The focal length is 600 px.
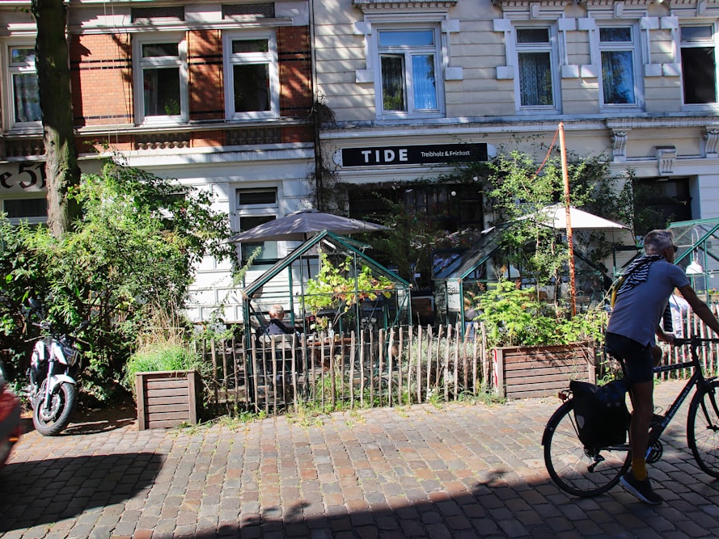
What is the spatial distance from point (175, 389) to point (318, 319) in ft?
7.21

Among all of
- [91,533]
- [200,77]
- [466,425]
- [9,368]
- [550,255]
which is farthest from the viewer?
[200,77]

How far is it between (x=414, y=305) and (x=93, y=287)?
6.06 metres

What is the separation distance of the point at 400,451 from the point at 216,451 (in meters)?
1.71

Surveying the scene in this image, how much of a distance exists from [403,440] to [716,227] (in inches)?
253

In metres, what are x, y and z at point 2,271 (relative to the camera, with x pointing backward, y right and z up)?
(-6.99, -4.09, -0.03)

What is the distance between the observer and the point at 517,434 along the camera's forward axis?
18.6ft

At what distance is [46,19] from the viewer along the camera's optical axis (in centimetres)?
877

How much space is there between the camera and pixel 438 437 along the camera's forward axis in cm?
570

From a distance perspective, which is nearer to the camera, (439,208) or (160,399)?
(160,399)

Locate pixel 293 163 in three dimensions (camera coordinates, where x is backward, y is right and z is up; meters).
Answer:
(-12.76, -1.40, 2.24)

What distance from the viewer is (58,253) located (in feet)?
23.5

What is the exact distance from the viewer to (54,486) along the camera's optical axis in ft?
16.2

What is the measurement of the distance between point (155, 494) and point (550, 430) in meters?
3.00

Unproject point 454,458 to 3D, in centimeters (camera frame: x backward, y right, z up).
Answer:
(-511, 81, -162)

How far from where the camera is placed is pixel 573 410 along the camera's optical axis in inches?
165

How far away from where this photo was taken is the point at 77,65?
12.8 metres

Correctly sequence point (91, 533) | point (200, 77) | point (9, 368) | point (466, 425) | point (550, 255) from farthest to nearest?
1. point (200, 77)
2. point (550, 255)
3. point (9, 368)
4. point (466, 425)
5. point (91, 533)

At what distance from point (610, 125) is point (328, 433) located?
32.8 ft

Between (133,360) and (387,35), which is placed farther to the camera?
(387,35)

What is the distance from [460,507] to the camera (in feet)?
13.6

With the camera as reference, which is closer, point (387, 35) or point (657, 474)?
point (657, 474)

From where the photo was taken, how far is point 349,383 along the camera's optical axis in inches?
267
